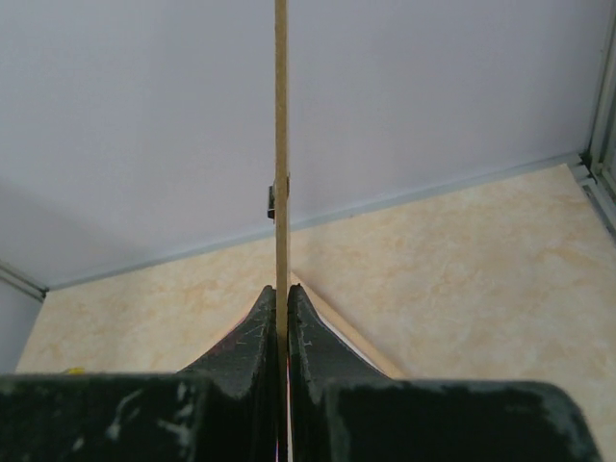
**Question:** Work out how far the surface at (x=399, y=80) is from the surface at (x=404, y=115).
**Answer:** I get 2.4 in.

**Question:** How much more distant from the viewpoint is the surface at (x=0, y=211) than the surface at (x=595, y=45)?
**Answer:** Something like 8.9 in.

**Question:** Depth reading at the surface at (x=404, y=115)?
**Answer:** Depth: 25.1 in.

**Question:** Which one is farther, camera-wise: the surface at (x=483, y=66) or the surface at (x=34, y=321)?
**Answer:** My answer is the surface at (x=34, y=321).

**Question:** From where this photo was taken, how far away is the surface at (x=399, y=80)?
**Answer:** 23.2 in or so.

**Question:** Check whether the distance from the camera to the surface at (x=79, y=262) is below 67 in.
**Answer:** Yes

